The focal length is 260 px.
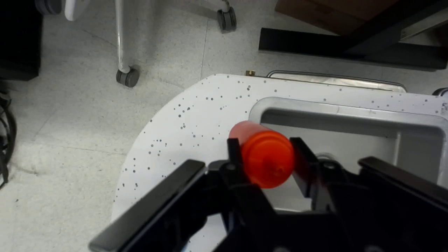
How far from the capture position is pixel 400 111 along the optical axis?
31.0cm

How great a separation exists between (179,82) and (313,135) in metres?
0.580

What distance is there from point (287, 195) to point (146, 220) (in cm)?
32.7

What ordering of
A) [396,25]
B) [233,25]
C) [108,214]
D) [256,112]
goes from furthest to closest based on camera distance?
[108,214], [233,25], [396,25], [256,112]

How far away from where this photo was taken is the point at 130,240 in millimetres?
81

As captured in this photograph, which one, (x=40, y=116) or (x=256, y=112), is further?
(x=40, y=116)

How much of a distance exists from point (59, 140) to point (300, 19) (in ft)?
2.950

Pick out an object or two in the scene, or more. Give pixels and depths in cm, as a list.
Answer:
- bottle (268, 159): 14.9 cm

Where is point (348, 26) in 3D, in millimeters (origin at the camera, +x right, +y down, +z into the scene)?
(364, -295, 755)

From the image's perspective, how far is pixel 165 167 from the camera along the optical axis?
321mm

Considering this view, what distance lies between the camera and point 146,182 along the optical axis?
323mm

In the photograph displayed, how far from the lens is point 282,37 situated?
2.718 feet

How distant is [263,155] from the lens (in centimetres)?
14.9

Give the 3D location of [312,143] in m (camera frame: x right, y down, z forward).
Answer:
(0.131, 0.026, 0.380)

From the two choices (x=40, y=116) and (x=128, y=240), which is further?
(x=40, y=116)

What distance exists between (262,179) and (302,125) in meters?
0.247

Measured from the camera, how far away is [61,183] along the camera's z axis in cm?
88.4

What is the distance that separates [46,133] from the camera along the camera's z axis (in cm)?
87.7
